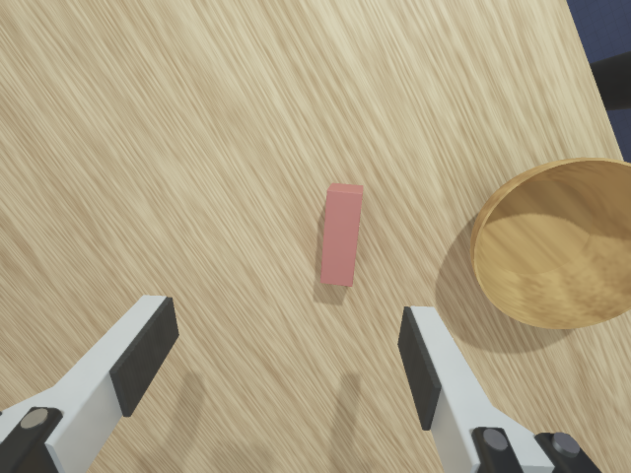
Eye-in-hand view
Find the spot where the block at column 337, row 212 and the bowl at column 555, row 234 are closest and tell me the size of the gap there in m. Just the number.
0.06
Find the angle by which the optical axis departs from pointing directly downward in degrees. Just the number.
20
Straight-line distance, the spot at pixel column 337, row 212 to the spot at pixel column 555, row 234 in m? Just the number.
0.12
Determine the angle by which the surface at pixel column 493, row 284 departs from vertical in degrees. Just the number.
23
